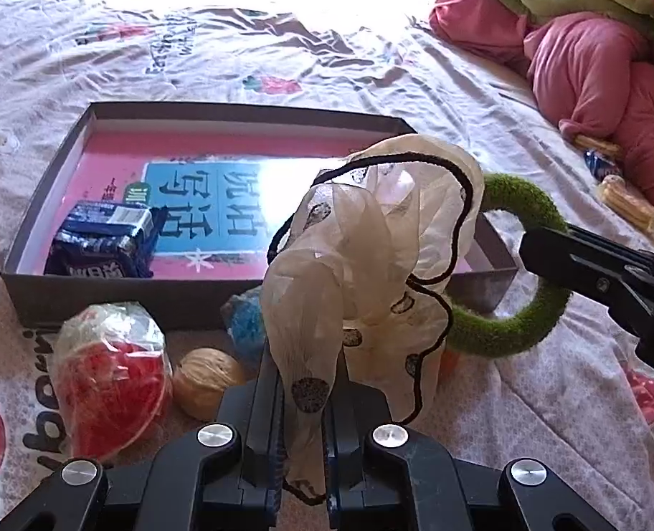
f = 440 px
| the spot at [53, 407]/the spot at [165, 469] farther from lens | the spot at [53, 407] |
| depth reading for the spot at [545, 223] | 163mm |
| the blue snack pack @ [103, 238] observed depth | 217mm |
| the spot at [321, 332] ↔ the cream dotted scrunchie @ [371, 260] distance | 22mm |
